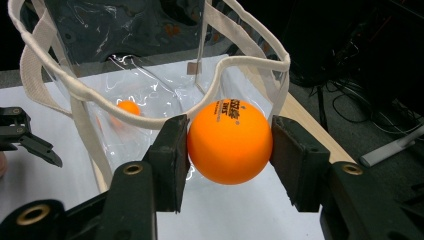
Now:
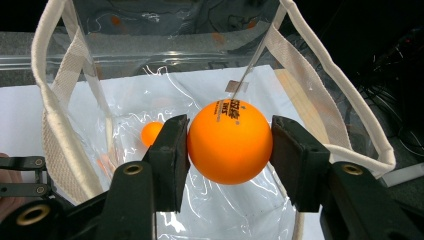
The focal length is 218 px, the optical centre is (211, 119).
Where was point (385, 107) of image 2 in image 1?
[354, 95]
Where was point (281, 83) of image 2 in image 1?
[238, 67]
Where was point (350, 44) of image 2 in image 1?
[309, 43]
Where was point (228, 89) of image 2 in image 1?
[189, 72]
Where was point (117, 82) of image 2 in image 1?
[91, 78]
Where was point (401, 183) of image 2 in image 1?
[382, 161]
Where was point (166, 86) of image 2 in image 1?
[134, 75]
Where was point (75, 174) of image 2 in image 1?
[46, 58]
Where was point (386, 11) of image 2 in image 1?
[331, 10]
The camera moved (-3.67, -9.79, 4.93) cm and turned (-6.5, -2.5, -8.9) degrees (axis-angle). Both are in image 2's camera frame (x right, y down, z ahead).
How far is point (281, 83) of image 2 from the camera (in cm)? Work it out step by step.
Match in image 1: (238, 67)
Lens distortion: small
With the camera's turn undone = (238, 67) rotated by (6.5, 2.5, 8.9) degrees = (259, 45)
Parallax in y = 45 − 83 = -38 px
Pixels from centre = 45 − 119 = -74 px
Depth = (focal length × move down − pixels from centre × move ahead) / parallax = (218 × (-9.79) − (-74) × 4.93) / (-38) = (-2134.22 − (-364.82)) / (-38) = -1769.4 / (-38) = 46.6 cm
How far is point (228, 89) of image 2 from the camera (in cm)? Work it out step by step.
Match in image 1: (189, 72)
Lens distortion: small
With the camera's turn undone = (189, 72) rotated by (6.5, 2.5, 8.9) degrees = (208, 43)
Parallax in y = 43 − 89 = -46 px
Pixels from centre = 43 − 119 = -76 px
Depth = (focal length × move down − pixels from centre × move ahead) / parallax = (218 × (-9.79) − (-76) × 4.93) / (-46) = (-2134.22 − (-374.68)) / (-46) = -1759.54 / (-46) = 38.3 cm
